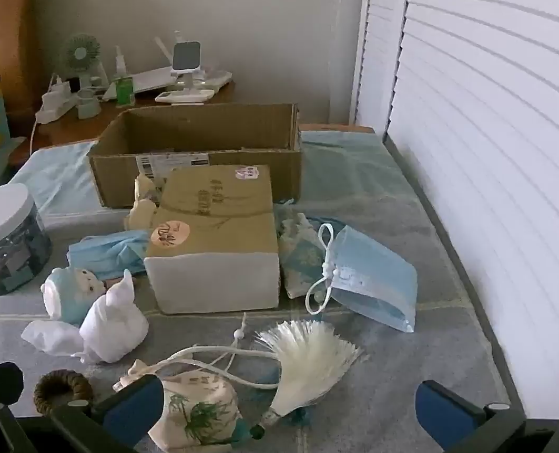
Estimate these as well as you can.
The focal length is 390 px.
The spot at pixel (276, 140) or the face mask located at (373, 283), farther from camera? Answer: the spot at pixel (276, 140)
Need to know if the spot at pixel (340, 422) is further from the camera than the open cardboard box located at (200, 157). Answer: no
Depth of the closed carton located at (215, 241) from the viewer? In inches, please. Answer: about 10.7 inches
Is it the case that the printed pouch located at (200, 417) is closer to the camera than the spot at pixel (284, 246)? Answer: yes
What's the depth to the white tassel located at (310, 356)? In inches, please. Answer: about 9.9 inches
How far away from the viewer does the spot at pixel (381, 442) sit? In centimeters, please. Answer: about 20.6 centimeters
